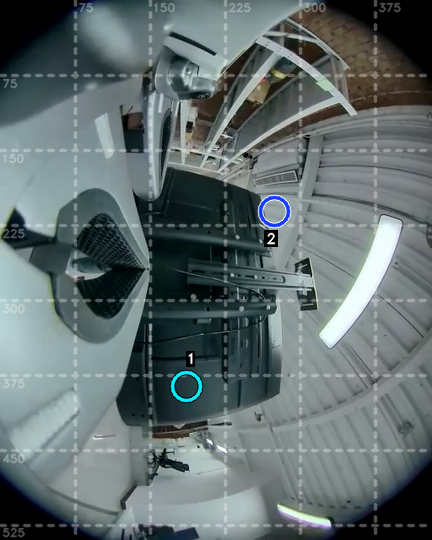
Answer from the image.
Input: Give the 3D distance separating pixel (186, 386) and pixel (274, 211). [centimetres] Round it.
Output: 274
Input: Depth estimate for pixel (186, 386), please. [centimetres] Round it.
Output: 33
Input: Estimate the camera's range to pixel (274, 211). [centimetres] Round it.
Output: 221
